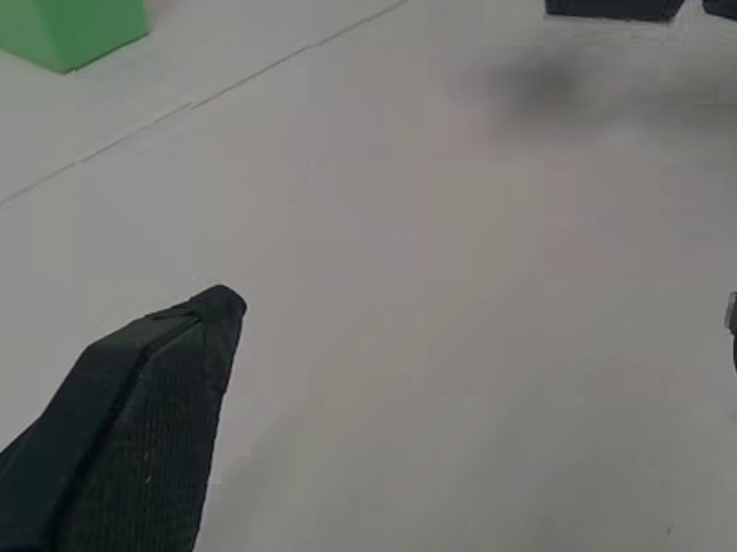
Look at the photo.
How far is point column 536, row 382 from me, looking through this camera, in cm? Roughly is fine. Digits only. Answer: 20
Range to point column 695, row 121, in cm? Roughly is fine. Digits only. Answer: 30
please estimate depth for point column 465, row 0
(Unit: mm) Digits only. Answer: 399
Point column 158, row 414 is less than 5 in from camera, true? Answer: yes
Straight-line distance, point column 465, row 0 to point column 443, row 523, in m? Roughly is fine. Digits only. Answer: 0.31
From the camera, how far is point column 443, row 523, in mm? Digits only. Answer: 173
